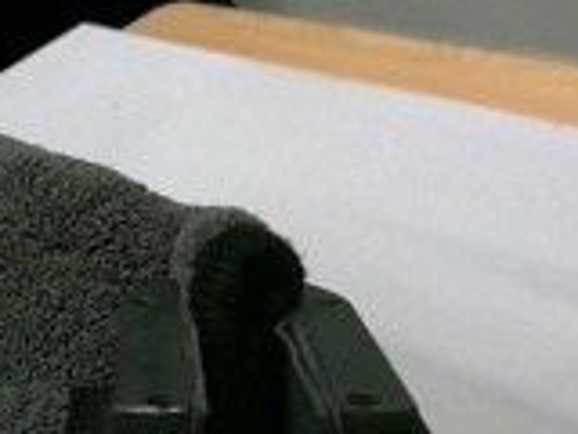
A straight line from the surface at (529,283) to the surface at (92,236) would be 267 millimeters long.
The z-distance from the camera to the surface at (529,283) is 347 millimeters.
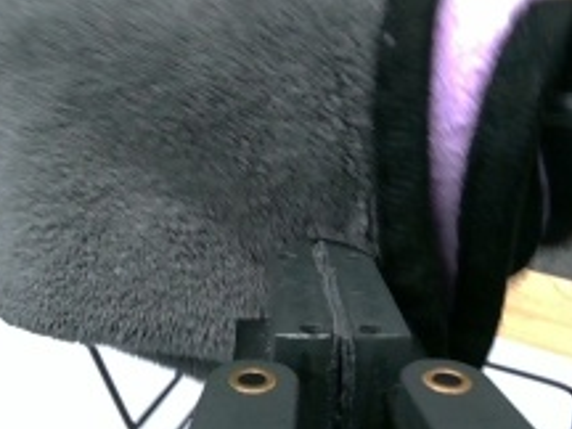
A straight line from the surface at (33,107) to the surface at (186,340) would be 74 millimeters long.
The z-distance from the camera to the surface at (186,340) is 142 millimeters.
